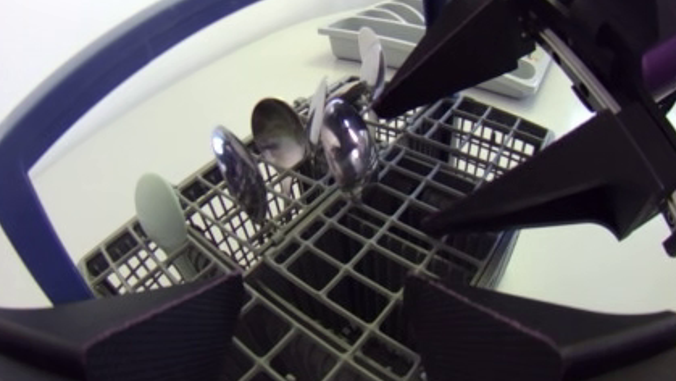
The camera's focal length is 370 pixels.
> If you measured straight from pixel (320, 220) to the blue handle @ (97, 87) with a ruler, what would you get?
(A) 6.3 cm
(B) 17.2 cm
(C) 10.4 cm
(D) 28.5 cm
C
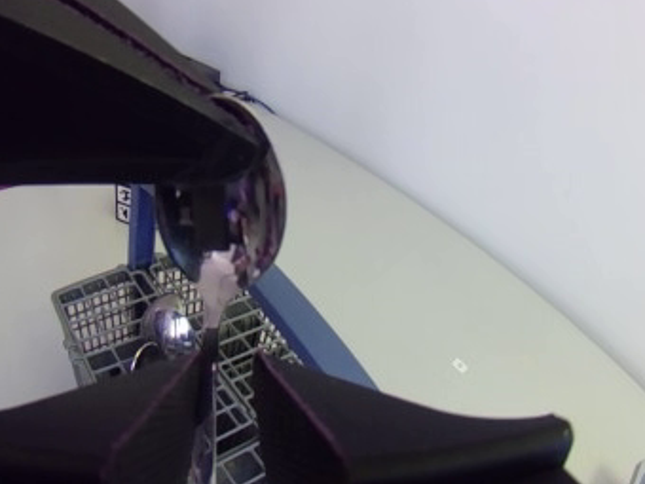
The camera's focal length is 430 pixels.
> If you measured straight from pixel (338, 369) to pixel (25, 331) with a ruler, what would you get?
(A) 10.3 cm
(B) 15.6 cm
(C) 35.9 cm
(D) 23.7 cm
C
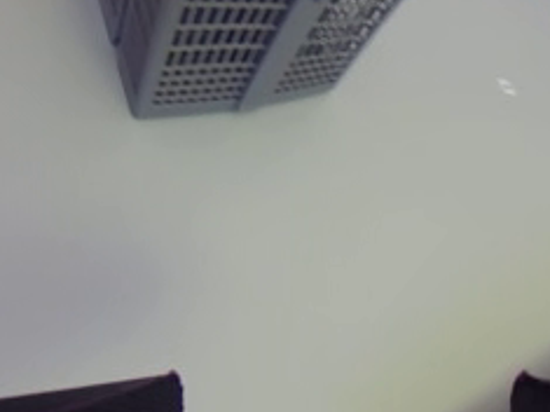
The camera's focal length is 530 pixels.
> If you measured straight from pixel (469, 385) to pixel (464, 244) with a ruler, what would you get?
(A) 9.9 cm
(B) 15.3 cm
A
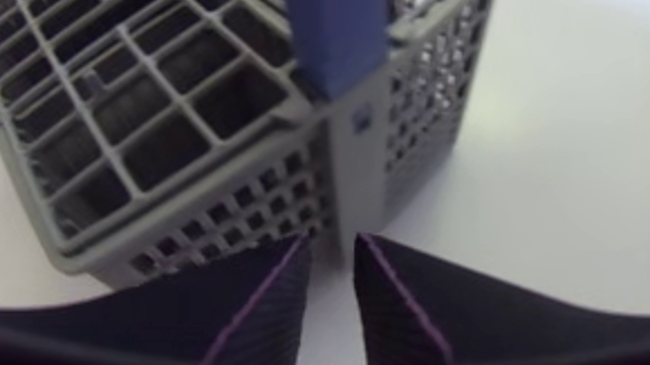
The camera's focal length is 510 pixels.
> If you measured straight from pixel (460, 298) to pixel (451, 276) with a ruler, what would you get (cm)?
1.0 cm.
